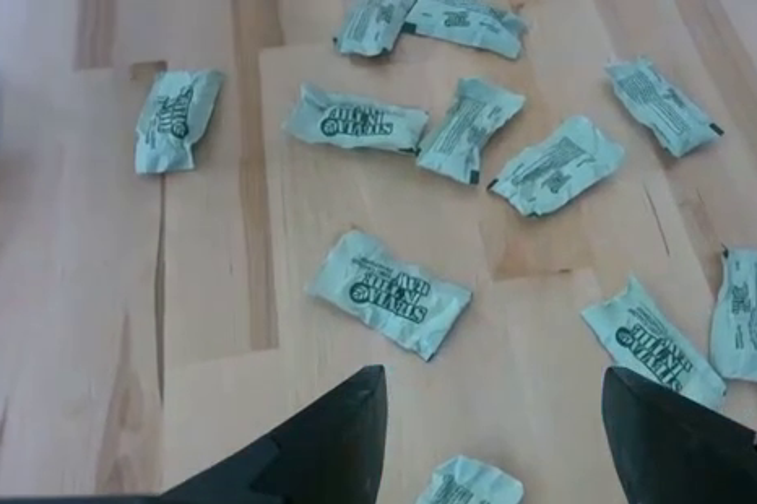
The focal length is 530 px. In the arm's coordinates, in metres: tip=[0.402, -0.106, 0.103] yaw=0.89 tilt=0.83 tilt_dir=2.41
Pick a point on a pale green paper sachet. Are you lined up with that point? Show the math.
Pale green paper sachet: pixel (471, 496)
Spot straight below the gripper: (466, 463)
Offset right in the image ≈ 0.002 m
Offset up in the image ≈ -0.012 m
Image right, in the arm's axes = (cos(yaw), sin(yaw)) = (cos(0.89), sin(0.89)) = (0.629, 0.777)
Image up, in the arm's axes = (-sin(yaw), cos(yaw)) = (-0.777, 0.629)
Move = offset right × image right + offset up × image up = 0.002 × (0.629, 0.777) + (-0.012) × (-0.777, 0.629) = (0.011, -0.006) m
Target = tip + move = (0.402, -0.106) + (0.011, -0.006) = (0.413, -0.112) m
Distance to move = √(0.011² + (-0.006)²) = 0.013 m
Lined up (within 0.02 m)? 0.013 < 0.02, so yes
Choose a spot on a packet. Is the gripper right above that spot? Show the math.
Packet: pixel (559, 168)
Spot straight below the gripper: (466, 463)
Offset right in the image ≈ 0.042 m
Offset up in the image ≈ 0.126 m
Image right, in the arm's axes = (cos(yaw), sin(yaw)) = (cos(0.89), sin(0.89)) = (0.629, 0.777)
Image up, in the arm's axes = (-sin(yaw), cos(yaw)) = (-0.777, 0.629)
Move = offset right × image right + offset up × image up = 0.042 × (0.629, 0.777) + 0.126 × (-0.777, 0.629) = (-0.071, 0.112) m
Target = tip + move = (0.402, -0.106) + (-0.071, 0.112) = (0.331, 0.006) m
Distance to move = √((-0.071)² + 0.112²) = 0.133 m
Lined up (within 0.02 m)? 0.133 ≥ 0.02, so no
